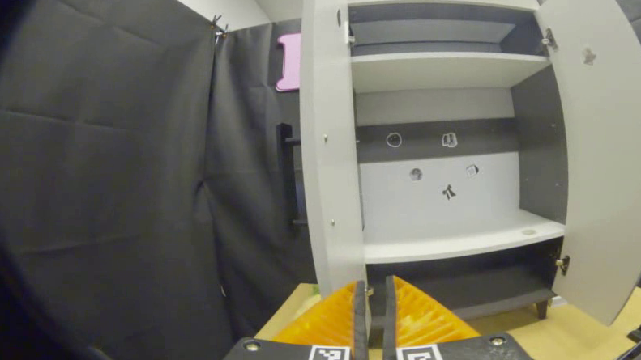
how far away is point <391, 226> from the camera in this shot
In inches, please.
Approx. 31.4 inches
Point <207, 199> — depth, in inches?
Approx. 40.2 inches
point <453, 189> further from lens than point <491, 238>
Yes
Measure point <453, 189> to point <207, 199>, straight line. In inches, please.
Approx. 36.9 inches
Depth-wise, point <150, 199> or point <420, 81>: which comes first?
Point <420, 81>
how far away is point <243, 113> from the camera in this shot
In inches, please.
Approx. 38.2 inches
